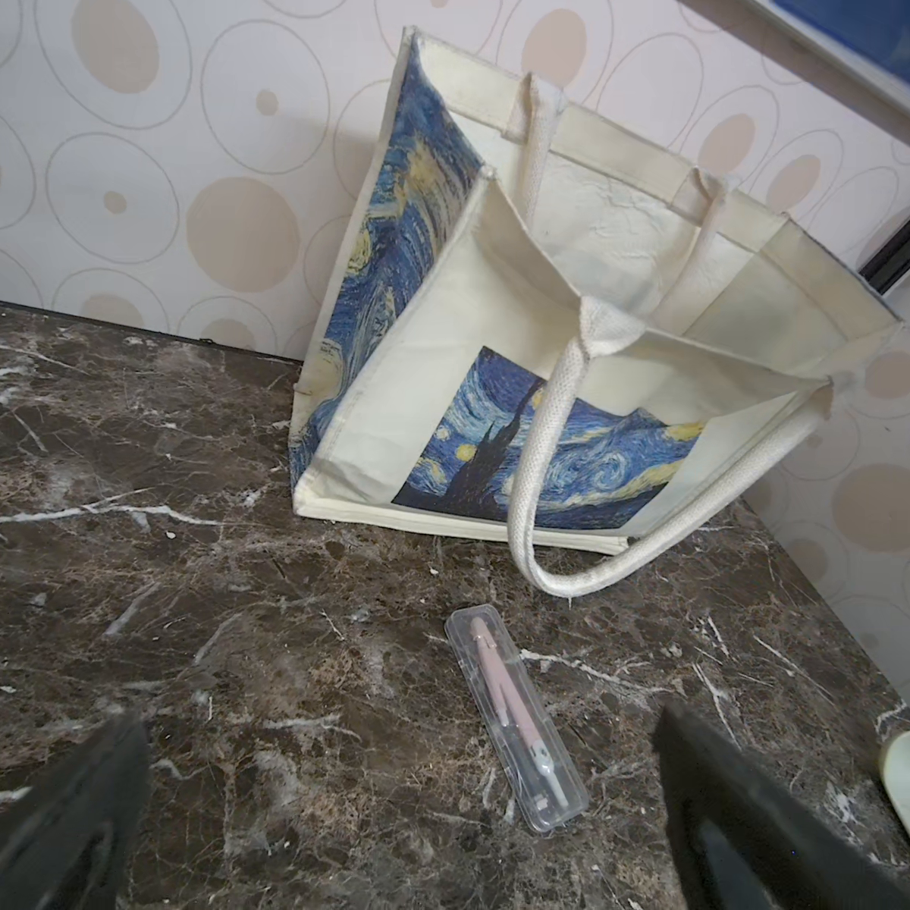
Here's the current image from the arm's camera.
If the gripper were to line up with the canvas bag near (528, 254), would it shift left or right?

I'm going with right.

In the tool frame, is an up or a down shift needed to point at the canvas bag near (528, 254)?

It's up in the gripper's frame.

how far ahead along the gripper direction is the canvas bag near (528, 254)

That'd be 18 centimeters.

